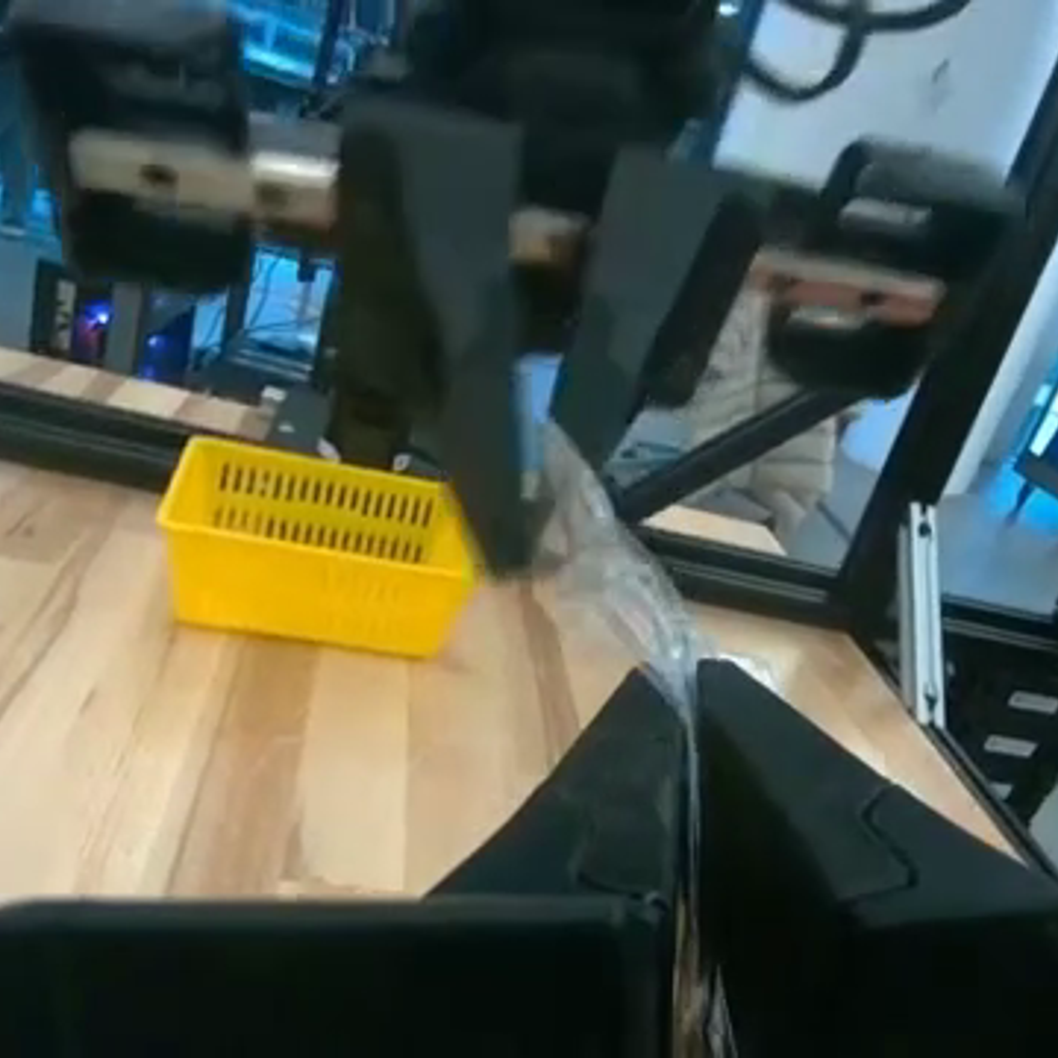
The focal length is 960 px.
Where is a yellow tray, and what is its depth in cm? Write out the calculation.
Pixel: (318, 553)
Edges: (160, 524), (470, 576)
Apparent size = √((470 - 160)² + (576 - 524)²) = 314 px
Real size ≈ 14.1 cm
Depth = focal length × real size / apparent size = 960 × 14.1 / 314 = 43.1 cm
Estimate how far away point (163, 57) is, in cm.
15.5
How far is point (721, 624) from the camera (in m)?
0.637
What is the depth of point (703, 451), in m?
0.624
